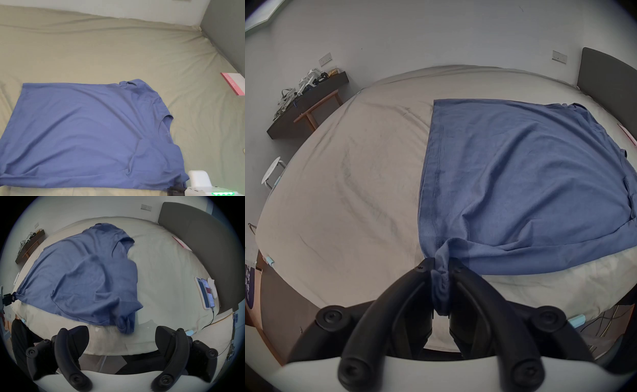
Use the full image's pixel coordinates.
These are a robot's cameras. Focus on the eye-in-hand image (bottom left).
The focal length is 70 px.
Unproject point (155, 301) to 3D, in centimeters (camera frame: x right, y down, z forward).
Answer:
(8.3, 1.8, 16.8)

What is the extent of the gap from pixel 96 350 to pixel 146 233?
59.4 centimetres

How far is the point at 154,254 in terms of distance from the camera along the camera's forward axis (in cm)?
24.1

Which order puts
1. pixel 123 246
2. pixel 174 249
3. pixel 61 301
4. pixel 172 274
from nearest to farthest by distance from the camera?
pixel 61 301 < pixel 172 274 < pixel 123 246 < pixel 174 249

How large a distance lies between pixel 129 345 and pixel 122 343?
0.014 meters

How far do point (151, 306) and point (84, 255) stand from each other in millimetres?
260

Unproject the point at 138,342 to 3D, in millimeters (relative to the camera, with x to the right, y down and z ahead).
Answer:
(33, 103, 131)

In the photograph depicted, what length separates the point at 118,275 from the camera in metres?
0.178

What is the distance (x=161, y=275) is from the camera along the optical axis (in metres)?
0.199

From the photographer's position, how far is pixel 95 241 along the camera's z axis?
24.9cm

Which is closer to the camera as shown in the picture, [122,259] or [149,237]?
[122,259]

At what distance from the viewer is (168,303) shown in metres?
0.170

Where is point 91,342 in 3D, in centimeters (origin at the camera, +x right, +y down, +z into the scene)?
(-6.5, 10.3, 12.3)

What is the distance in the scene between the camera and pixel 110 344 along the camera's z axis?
0.125m

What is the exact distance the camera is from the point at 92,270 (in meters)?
0.178

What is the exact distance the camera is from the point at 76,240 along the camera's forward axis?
273 millimetres

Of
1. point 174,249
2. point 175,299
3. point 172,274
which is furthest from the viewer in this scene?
point 174,249

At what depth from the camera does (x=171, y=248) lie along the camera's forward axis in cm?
29.5

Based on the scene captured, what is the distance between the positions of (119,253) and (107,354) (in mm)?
281

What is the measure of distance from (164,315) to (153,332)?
5.2 cm

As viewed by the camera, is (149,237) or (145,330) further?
(149,237)

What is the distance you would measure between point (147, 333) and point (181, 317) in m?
0.119

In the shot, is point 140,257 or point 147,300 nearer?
point 147,300
